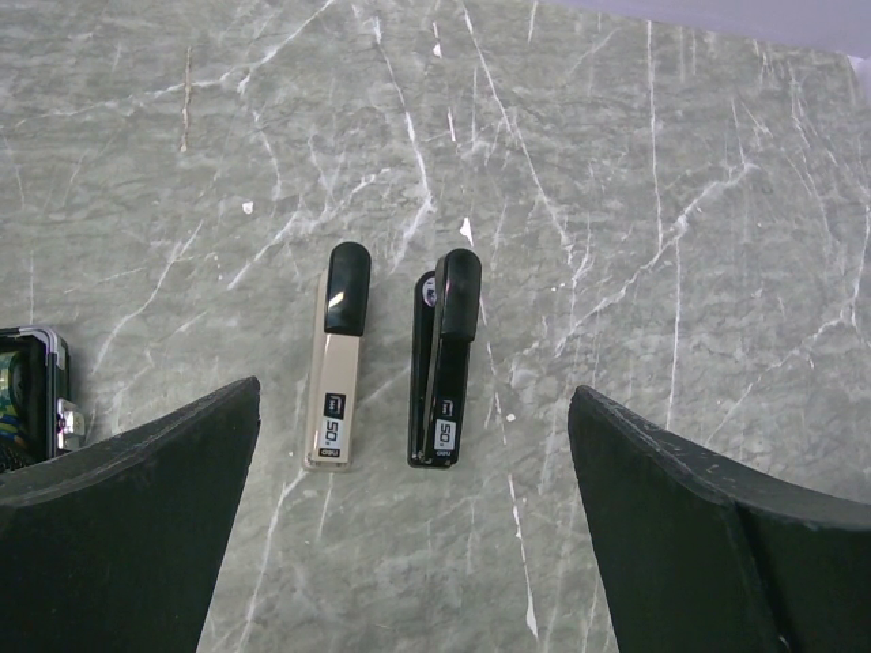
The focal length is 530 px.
[INFO] the beige stapler at pixel column 342, row 357 max extent: 14.5 centimeters
[INFO] spatial distance the beige stapler at pixel column 342, row 357 to the black stapler at pixel column 447, row 357: 6.9 centimeters
